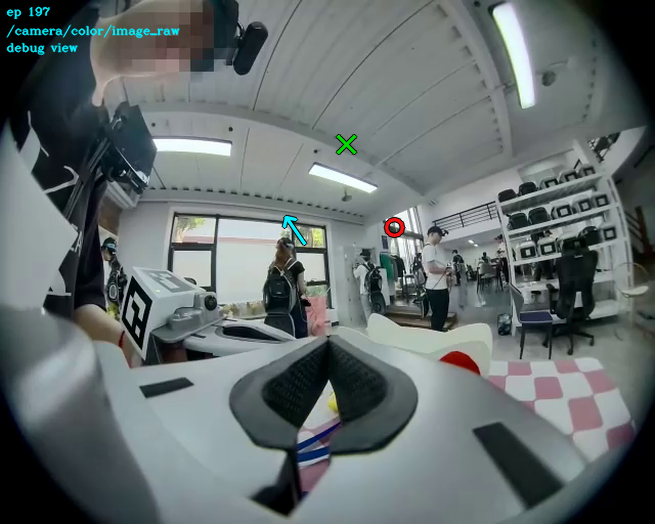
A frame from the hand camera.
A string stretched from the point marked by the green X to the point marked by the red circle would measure 3.9 m.
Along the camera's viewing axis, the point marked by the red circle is 5.1 m out.
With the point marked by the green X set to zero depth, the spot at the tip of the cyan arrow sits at 1.5 m.
